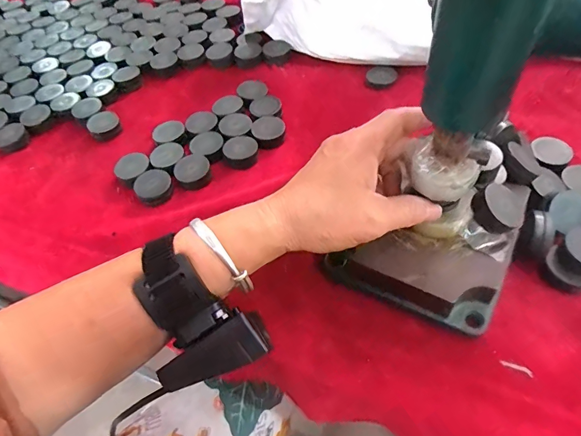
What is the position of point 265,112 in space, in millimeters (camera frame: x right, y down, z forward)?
(-26, -109, 414)

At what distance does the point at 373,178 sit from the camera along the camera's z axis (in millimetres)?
252

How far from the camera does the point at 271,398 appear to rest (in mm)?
407

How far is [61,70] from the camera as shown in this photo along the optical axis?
1.674 feet

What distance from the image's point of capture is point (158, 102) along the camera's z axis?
1.463 ft

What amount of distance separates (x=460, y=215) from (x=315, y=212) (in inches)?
4.14

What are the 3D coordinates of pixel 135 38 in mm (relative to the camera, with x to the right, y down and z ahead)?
(-207, -240, 536)

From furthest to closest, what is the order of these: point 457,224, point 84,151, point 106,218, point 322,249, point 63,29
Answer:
point 63,29 > point 84,151 > point 106,218 > point 457,224 > point 322,249

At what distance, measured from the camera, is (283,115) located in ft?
1.357

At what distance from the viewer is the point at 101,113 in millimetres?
436

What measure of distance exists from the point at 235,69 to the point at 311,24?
100 millimetres

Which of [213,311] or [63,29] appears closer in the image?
[213,311]

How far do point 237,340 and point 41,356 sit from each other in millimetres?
108

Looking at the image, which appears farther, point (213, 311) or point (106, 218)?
point (106, 218)

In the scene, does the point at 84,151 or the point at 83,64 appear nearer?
the point at 84,151

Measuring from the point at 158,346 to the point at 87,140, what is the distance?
0.277 meters

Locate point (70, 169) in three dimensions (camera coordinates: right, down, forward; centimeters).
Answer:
(-22.9, -5.1, 41.5)

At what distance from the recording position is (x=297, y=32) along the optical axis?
0.464 meters

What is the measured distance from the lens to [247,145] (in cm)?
38.4

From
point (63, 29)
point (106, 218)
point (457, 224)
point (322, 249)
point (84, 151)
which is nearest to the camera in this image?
point (322, 249)

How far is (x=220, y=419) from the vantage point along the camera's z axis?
0.385 m

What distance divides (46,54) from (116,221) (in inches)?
12.98

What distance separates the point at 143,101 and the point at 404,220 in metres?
0.336
